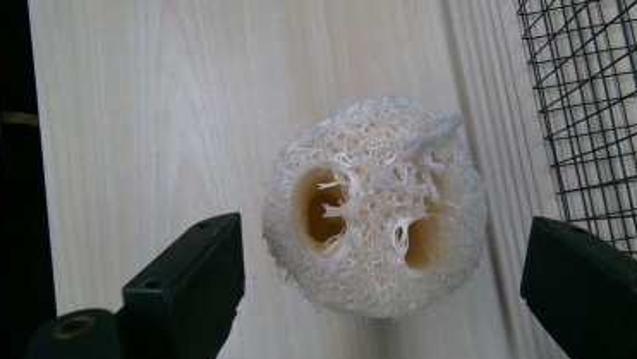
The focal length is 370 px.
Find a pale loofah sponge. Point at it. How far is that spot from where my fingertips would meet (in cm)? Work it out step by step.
Where the fingertips would meet: at (375, 227), depth: about 11.2 cm
Pale loofah sponge: at (375, 212), depth: about 10.4 cm
Forward = object depth - fingertip depth = 10.4 - 11.2 = -0.8 cm
Right of the fingertips: about -0.1 cm
Down from the fingertips: about -0.5 cm
Total distance = sqrt(forward^2 + right^2 + down^2) = sqrt((-0.8)^2 + (-0.1)^2 + (-0.5)^2) = 0.9 cm
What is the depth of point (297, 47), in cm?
18.7
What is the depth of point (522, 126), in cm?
18.4
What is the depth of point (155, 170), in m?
0.181
